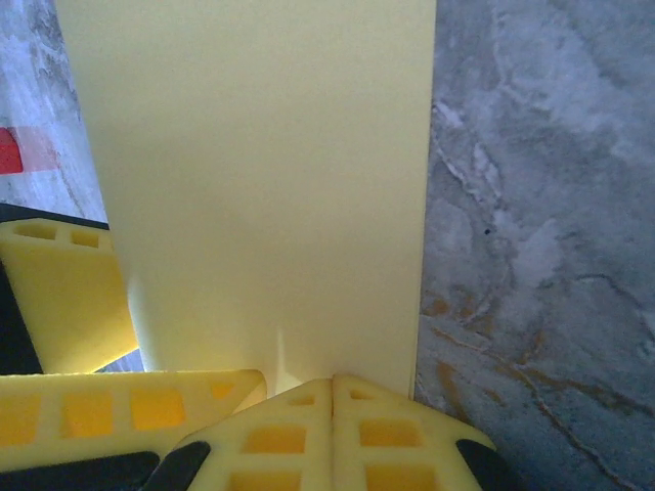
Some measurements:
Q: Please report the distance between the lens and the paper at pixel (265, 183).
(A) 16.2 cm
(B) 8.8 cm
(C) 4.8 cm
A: B
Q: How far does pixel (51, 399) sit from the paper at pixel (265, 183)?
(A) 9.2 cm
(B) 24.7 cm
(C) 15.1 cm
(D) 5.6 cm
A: D
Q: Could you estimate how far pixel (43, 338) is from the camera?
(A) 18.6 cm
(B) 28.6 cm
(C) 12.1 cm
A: C
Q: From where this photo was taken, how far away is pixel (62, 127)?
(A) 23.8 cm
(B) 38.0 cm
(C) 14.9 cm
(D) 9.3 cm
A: A
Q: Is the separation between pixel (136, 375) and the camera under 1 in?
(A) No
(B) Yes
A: A
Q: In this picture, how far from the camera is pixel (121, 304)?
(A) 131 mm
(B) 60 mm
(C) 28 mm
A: A
